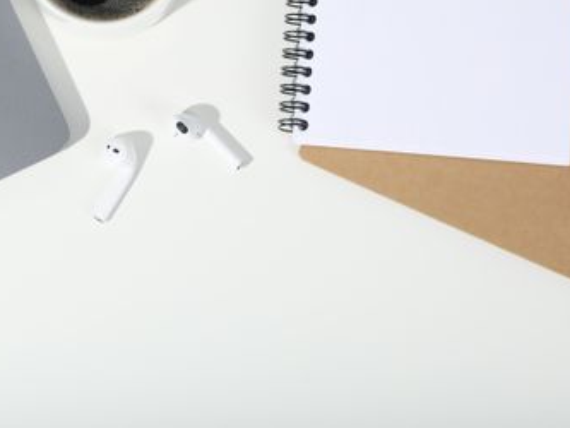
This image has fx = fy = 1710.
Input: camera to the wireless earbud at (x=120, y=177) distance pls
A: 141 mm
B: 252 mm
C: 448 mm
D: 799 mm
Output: D
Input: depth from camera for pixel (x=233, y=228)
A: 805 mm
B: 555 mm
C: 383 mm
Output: A
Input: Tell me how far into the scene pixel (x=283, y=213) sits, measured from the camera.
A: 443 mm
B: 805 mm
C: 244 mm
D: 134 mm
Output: B
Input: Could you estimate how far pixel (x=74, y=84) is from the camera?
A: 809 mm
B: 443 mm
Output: A
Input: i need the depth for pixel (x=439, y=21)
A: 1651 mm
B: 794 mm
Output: B
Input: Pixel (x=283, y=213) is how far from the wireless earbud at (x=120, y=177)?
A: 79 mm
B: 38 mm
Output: A
